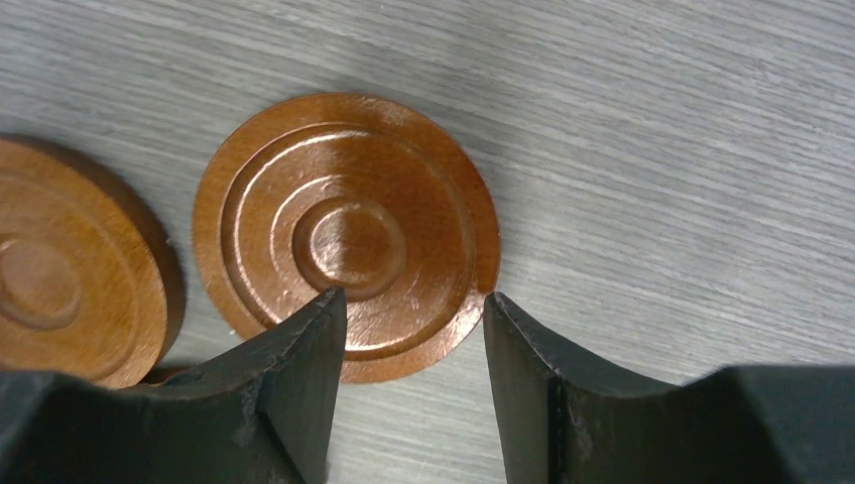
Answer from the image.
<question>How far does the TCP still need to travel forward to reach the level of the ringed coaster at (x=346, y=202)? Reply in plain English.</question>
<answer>For the fingertips to be even with the ringed coaster at (x=346, y=202), the arm must advance 2.9 cm.</answer>
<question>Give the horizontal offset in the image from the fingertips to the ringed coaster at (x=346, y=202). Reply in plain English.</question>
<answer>The off-center distance of the ringed coaster at (x=346, y=202) from the gripper centerline is 2.4 cm left.</answer>
